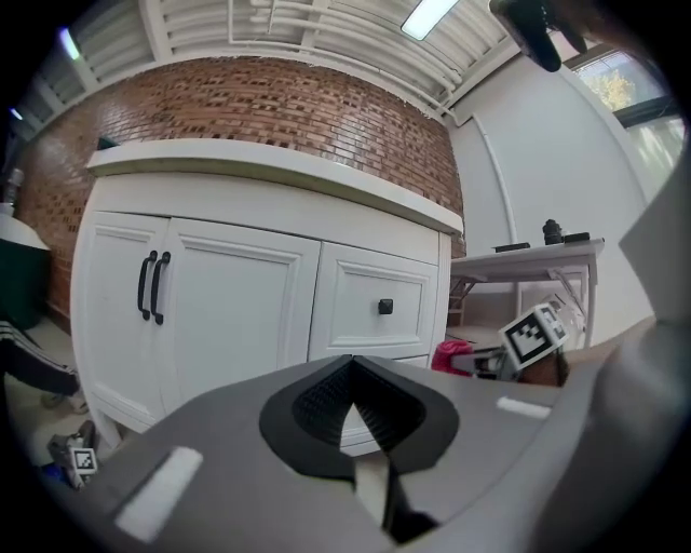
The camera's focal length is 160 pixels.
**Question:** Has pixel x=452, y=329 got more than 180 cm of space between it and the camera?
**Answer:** No.

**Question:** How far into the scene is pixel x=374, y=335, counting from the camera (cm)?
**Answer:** Roughly 32.0 cm.

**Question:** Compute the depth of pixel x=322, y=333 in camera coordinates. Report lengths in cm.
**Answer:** Roughly 28.3 cm.

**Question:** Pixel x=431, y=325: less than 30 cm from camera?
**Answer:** No.

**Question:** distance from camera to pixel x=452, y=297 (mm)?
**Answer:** Approximately 889 mm.

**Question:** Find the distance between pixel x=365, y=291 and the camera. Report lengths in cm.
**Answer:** About 31.6 cm from the camera.

